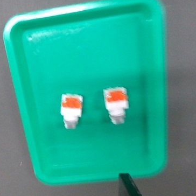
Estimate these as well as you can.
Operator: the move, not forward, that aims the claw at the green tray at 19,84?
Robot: Left: 3.3 inches, up: 3.4 inches.
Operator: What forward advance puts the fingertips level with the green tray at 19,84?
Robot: 8.6 inches.
